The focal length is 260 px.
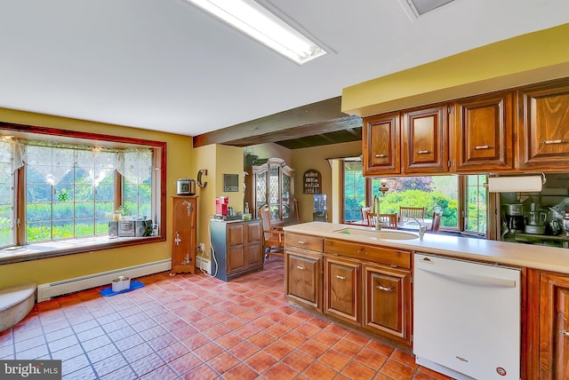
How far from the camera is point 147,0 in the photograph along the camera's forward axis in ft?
4.03

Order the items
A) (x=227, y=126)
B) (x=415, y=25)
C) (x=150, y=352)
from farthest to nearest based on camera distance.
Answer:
(x=227, y=126)
(x=150, y=352)
(x=415, y=25)

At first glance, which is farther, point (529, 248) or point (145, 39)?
point (529, 248)

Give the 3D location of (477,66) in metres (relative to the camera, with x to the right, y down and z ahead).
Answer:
(1.30, -0.83, 1.71)

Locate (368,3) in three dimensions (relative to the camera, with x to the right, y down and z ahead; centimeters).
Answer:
(41, -92, 126)

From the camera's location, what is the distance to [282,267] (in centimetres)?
444

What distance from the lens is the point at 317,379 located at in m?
1.82

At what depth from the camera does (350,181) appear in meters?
5.66

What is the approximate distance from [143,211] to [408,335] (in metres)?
4.10

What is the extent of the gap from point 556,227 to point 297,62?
3834 mm

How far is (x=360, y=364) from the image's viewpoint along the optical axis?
1.98m

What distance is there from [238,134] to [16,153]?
107 inches

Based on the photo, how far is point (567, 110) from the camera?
1.62 metres

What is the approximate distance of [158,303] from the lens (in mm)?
3045

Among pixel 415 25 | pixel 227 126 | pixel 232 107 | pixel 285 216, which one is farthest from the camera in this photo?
pixel 285 216

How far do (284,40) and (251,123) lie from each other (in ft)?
6.28

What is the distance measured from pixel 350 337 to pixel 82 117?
405 cm

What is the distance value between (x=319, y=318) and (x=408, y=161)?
5.96ft

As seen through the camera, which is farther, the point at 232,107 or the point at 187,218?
the point at 187,218

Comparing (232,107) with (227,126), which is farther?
(227,126)

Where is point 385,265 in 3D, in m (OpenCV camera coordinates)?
(0.86, 0.64, 2.18)

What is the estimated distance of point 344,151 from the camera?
19.0 feet

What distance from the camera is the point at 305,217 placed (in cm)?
646
